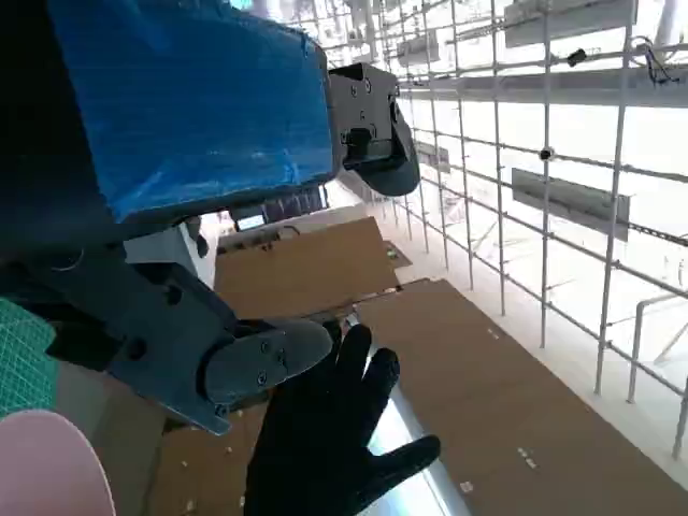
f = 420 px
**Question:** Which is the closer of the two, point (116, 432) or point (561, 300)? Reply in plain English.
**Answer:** Point (116, 432) is in front.

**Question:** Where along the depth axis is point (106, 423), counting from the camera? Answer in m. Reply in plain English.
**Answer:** Estimated at 1.94 meters.

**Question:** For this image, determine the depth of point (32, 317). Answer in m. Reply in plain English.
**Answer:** Maybe 0.47 meters.

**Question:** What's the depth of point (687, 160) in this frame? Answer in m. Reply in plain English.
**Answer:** Roughly 2.11 meters.

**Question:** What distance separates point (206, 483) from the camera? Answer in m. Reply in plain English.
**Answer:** 1.97 meters, roughly.

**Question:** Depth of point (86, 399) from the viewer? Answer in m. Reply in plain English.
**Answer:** Point (86, 399) sits about 1.88 meters away.

